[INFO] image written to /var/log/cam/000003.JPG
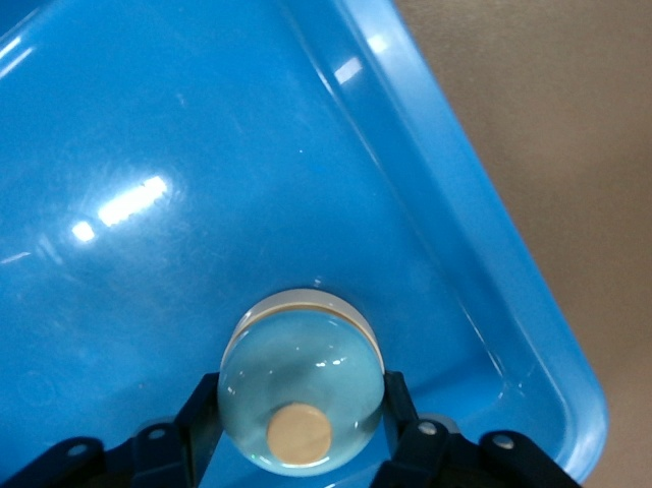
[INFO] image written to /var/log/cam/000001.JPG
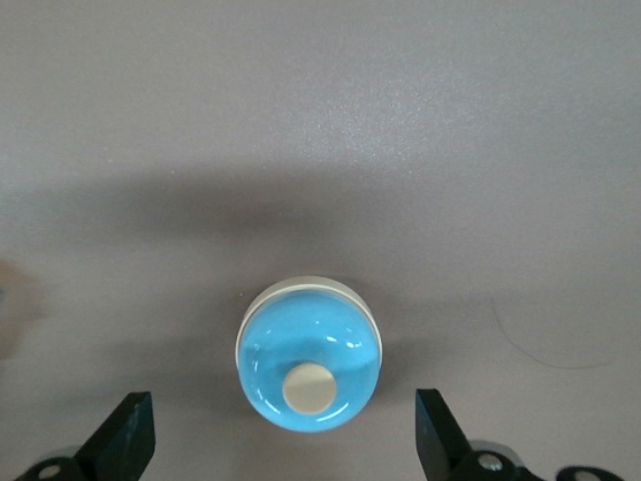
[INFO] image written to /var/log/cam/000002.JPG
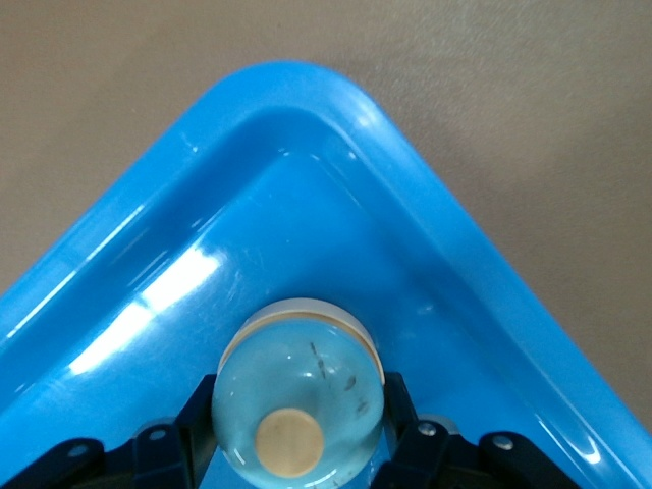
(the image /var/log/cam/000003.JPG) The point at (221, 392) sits 132 mm from the camera.
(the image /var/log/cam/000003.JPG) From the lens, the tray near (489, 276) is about 121 mm away.
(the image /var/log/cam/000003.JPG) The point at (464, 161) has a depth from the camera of 113 mm.
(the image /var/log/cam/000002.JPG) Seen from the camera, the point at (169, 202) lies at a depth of 124 mm.
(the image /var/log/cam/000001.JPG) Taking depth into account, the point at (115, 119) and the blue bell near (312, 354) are 128 mm apart.
